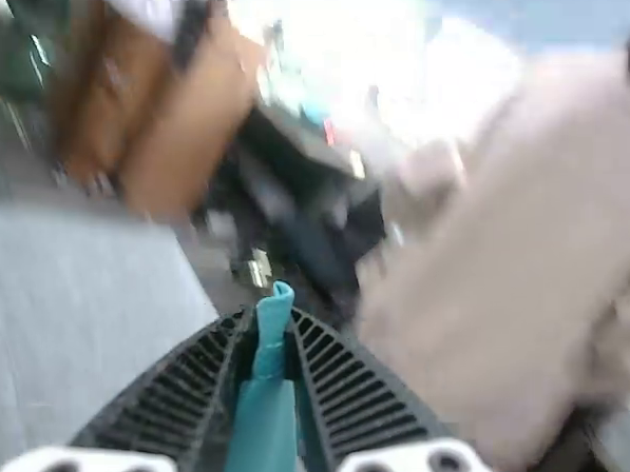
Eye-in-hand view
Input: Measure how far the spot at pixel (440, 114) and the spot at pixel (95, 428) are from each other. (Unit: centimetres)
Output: Somewhere around 240.6 centimetres.
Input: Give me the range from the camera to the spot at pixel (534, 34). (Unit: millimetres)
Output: About 2125 millimetres from the camera.
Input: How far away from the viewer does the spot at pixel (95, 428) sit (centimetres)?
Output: Approximately 8.0 centimetres.
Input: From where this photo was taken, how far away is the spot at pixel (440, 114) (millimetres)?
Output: Maybe 2316 millimetres.
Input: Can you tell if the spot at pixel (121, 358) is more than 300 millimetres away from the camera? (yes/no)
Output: yes
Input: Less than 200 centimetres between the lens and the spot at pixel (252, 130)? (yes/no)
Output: no
